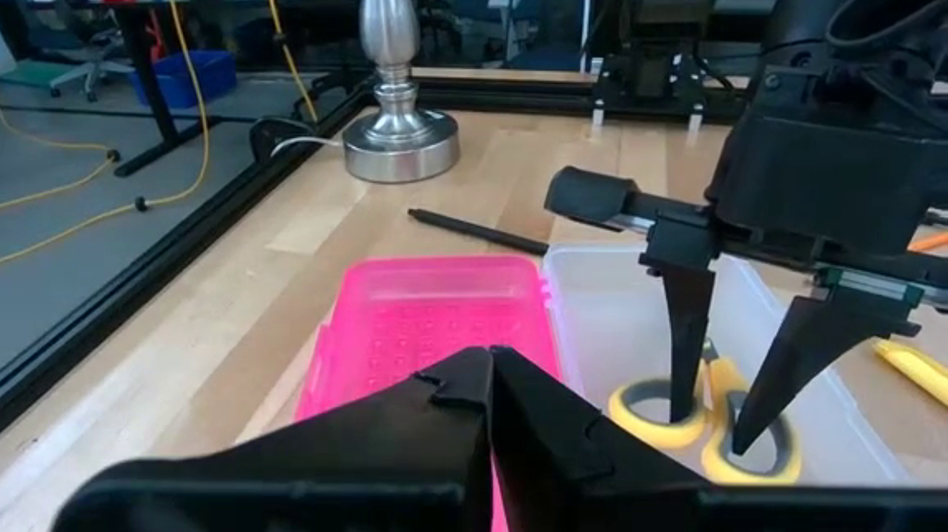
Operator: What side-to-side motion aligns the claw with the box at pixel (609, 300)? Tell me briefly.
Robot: 0.120 m to the right, more or less.
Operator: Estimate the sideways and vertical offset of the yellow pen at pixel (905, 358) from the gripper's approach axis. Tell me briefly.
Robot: It's 0.272 m to the right and 0.093 m down.
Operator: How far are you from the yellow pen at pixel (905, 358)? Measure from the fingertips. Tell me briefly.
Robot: Around 0.340 m, I'd say.
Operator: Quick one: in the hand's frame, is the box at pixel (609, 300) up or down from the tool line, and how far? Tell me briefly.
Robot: Go 0.087 m down.
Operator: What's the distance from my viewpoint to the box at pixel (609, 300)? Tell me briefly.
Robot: Roughly 0.379 m.
